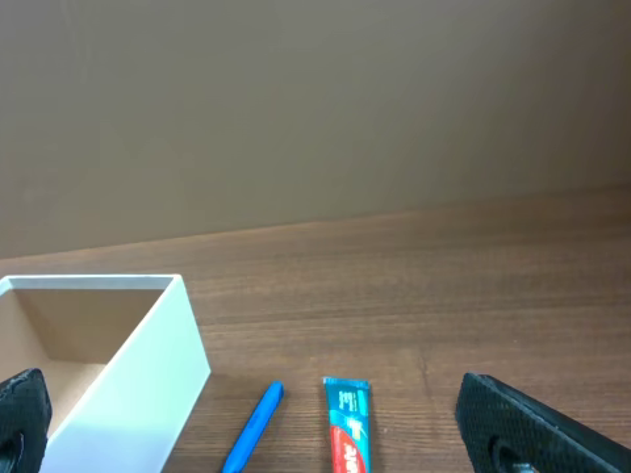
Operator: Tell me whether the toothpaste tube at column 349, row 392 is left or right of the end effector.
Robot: right
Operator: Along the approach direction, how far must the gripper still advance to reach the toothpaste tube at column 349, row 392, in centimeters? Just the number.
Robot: 16.9
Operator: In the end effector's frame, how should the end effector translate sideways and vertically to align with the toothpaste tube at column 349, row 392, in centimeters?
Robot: right by 6.2, then down by 16.8
